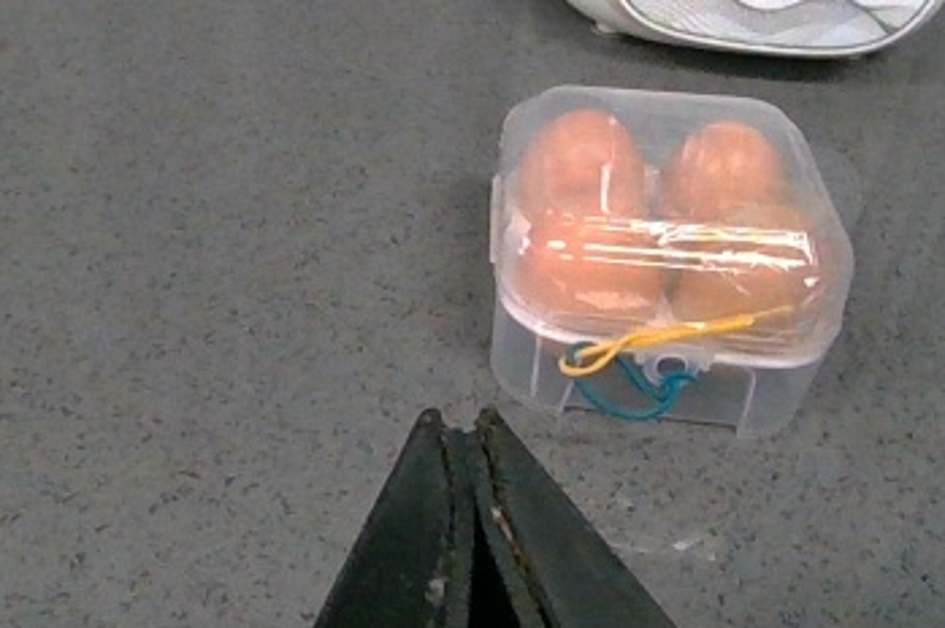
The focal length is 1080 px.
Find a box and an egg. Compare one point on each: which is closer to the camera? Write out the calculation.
Box: at (667, 239), depth ≈ 30.4 cm
Egg: at (729, 166), depth ≈ 33.6 cm
Comparison: 30.4 < 33.6
Answer: box
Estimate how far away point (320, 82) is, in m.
0.497
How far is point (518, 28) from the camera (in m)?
0.559
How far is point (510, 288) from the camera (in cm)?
31.8
